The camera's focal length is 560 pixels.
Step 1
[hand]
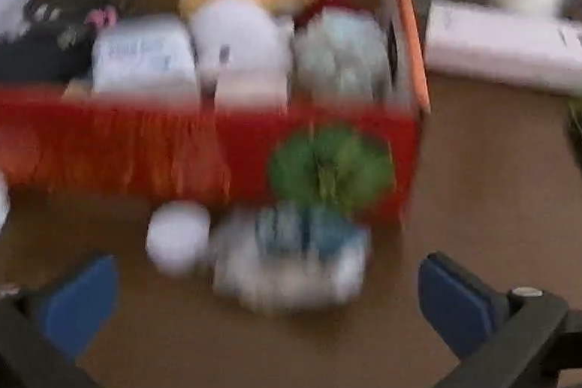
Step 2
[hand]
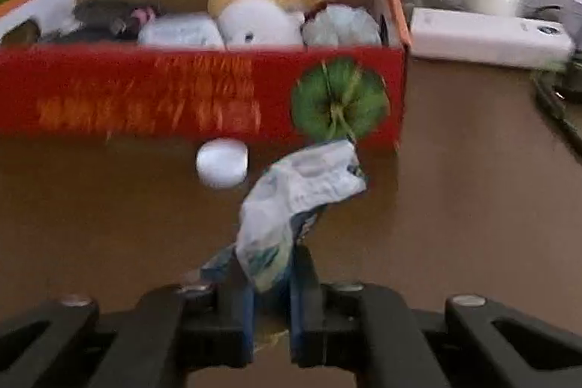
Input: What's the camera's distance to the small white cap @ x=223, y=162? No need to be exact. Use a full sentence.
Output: Looking through the camera, the small white cap @ x=223, y=162 is about 32 cm away.
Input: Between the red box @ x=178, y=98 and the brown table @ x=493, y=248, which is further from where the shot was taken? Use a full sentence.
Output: Of the two, the brown table @ x=493, y=248 and the red box @ x=178, y=98, the farther is the red box.
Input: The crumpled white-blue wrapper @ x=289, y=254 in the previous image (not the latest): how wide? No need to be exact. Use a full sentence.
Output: The crumpled white-blue wrapper @ x=289, y=254 in the previous image (not the latest) is roughly 5 cm across.
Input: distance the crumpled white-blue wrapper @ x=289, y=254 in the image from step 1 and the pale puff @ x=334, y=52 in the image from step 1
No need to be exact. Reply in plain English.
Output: Straight-line distance, the crumpled white-blue wrapper @ x=289, y=254 in the image from step 1 to the pale puff @ x=334, y=52 in the image from step 1: 14 cm.
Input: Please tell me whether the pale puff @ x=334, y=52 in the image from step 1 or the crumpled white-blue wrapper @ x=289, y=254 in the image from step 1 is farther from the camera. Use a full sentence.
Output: Of the pale puff @ x=334, y=52 in the image from step 1 and the crumpled white-blue wrapper @ x=289, y=254 in the image from step 1, the one sitting further away is the pale puff.
